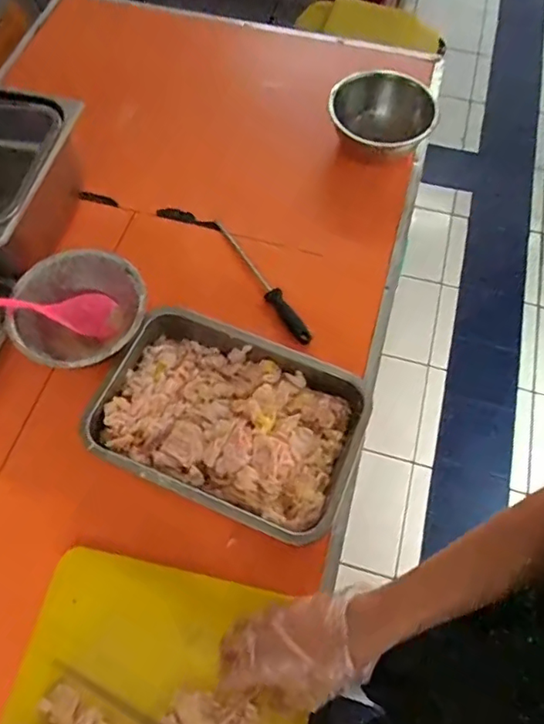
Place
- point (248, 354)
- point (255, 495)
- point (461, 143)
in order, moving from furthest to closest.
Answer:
point (461, 143)
point (248, 354)
point (255, 495)

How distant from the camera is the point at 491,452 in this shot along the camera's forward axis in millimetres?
1556

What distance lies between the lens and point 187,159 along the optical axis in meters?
1.229

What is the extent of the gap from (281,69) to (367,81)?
1.047 feet

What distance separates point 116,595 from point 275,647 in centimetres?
19.4

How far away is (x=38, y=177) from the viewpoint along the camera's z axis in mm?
689

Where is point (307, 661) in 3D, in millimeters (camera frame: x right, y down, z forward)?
(31, 266, 507)

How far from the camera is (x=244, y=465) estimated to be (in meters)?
0.627

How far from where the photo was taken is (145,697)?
572 millimetres

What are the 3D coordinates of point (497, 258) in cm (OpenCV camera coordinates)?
(66.0, -30.5, 161.8)

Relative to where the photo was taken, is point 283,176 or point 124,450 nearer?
point 124,450

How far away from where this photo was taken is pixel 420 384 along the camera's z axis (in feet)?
5.181

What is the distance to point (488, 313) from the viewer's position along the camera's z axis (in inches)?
64.38

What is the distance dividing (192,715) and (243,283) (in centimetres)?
51.9

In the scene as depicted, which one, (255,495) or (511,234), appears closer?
(255,495)

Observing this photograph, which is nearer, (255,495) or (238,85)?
(255,495)

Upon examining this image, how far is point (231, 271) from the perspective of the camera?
80.2 cm

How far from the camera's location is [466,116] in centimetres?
204.9

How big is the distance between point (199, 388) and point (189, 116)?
0.706 meters

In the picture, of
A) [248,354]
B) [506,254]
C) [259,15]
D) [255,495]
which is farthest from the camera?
[259,15]

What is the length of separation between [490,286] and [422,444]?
51.4 cm

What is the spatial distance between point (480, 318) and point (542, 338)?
204 mm

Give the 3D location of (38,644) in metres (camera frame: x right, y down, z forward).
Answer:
(-0.245, 0.295, 0.587)
